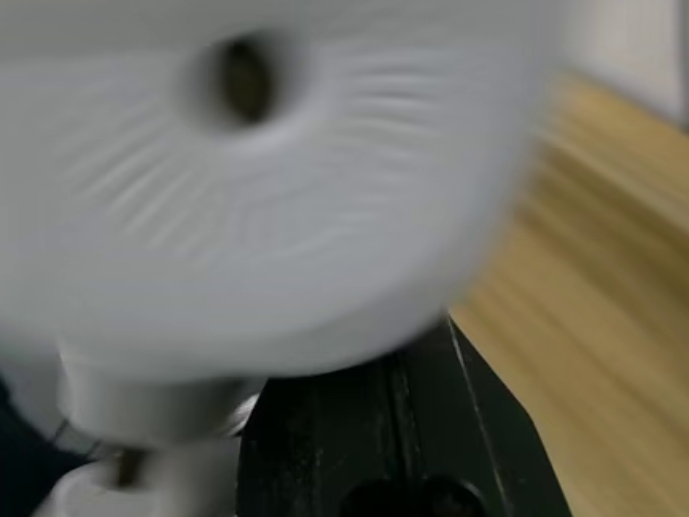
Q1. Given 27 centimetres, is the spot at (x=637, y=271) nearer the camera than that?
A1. No.

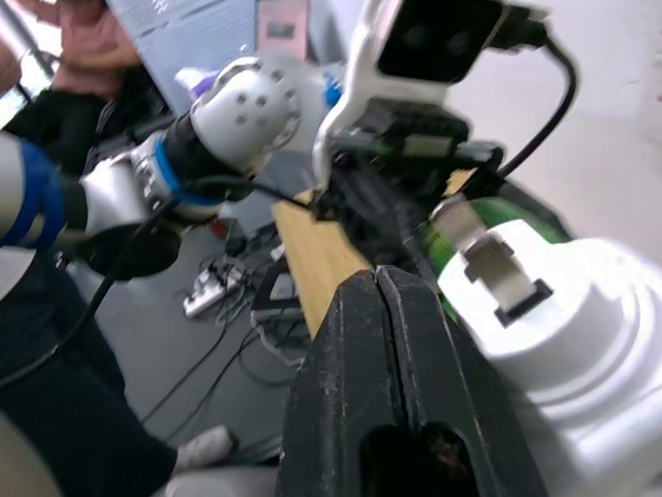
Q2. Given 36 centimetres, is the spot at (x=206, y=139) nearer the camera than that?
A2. Yes.

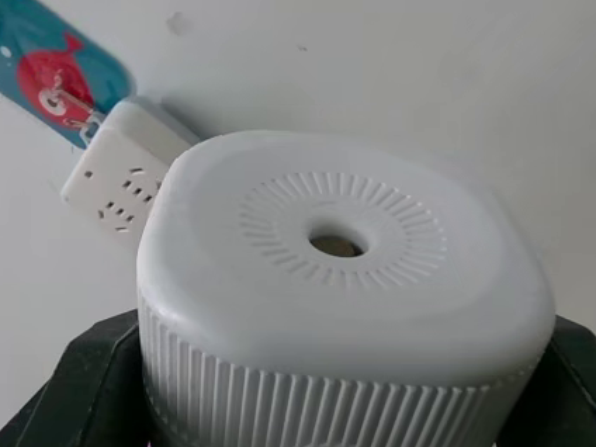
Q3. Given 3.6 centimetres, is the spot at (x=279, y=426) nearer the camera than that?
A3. No.

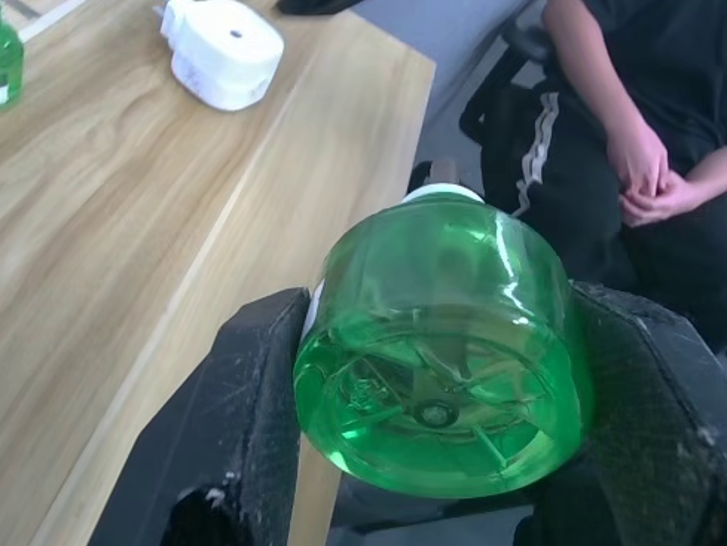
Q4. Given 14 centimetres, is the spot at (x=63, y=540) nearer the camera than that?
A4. No.

